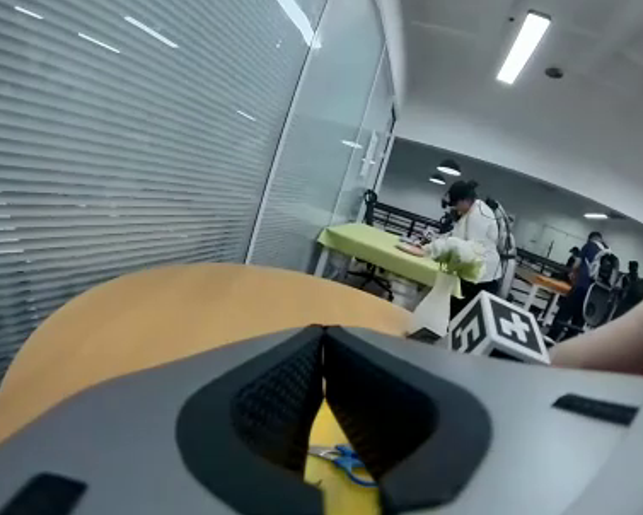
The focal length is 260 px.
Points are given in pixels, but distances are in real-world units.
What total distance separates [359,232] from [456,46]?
130.28 inches

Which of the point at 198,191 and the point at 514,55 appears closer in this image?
the point at 198,191

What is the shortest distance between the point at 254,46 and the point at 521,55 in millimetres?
2672

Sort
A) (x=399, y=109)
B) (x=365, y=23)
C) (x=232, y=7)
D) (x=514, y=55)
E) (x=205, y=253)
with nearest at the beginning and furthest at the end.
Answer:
(x=232, y=7) → (x=205, y=253) → (x=365, y=23) → (x=514, y=55) → (x=399, y=109)

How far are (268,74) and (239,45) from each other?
0.565 feet

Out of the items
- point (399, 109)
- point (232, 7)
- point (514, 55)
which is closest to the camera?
point (232, 7)

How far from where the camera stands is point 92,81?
0.992 ft

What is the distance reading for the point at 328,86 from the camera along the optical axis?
1.113 metres

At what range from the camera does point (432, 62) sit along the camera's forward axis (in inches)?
128.57

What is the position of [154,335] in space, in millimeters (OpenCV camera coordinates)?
(-288, 146, 408)

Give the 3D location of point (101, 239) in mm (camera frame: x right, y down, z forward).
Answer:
(-490, -19, 472)

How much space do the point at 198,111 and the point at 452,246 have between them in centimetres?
74.1

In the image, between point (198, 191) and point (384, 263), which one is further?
point (384, 263)

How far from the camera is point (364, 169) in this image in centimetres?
258.7

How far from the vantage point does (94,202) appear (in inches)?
16.68

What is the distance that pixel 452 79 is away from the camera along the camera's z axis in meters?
3.237

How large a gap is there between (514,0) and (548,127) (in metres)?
2.105

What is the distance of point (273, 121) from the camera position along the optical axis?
856 millimetres

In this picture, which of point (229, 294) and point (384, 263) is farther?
point (384, 263)

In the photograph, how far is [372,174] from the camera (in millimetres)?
3190

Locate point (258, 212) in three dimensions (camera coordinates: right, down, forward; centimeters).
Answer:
(-25.8, -18.0, 101.8)

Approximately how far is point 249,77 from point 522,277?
12.319 feet

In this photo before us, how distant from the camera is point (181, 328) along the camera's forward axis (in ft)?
1.496
